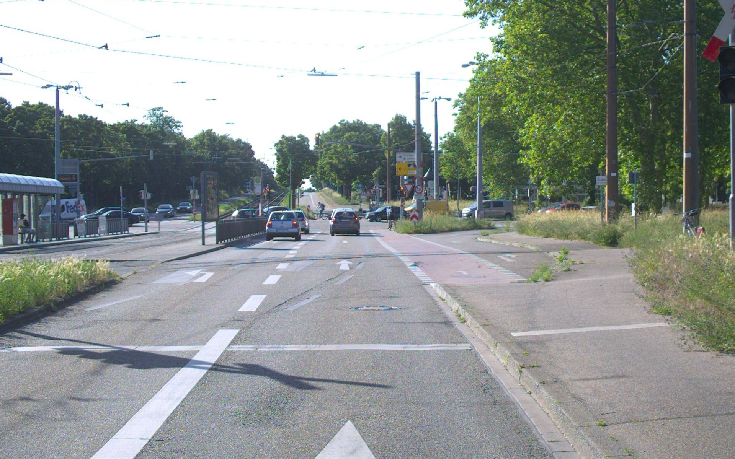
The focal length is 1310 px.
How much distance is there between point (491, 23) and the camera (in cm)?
5687

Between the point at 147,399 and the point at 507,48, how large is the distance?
45.2 m

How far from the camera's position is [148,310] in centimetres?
1879

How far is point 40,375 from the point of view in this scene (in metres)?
11.7

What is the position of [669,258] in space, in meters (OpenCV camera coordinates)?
(4.74, 0.52, 20.42)

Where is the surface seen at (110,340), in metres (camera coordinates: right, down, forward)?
(-2.83, 1.28, 14.55)

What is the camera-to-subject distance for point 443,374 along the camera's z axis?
11714mm

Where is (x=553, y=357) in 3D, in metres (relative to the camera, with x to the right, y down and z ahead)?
(1.70, 1.19, 11.85)

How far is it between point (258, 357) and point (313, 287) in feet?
34.1

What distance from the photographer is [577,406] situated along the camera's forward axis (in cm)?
913

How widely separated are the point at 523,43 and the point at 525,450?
1853 inches

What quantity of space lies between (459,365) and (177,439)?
14.4 ft

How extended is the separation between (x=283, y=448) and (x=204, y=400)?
6.86ft

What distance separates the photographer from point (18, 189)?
56.7 metres

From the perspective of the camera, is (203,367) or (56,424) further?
(203,367)

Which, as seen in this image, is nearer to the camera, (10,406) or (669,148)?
(10,406)

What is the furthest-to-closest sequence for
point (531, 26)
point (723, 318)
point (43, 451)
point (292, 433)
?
point (531, 26) > point (723, 318) > point (292, 433) > point (43, 451)

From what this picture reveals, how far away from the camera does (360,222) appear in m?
76.0

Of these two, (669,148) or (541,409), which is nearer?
(541,409)

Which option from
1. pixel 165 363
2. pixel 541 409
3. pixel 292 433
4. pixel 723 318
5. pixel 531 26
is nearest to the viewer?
pixel 292 433

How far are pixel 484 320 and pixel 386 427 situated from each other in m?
7.00

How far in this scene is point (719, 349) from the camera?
37.2ft

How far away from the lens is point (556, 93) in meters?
54.4
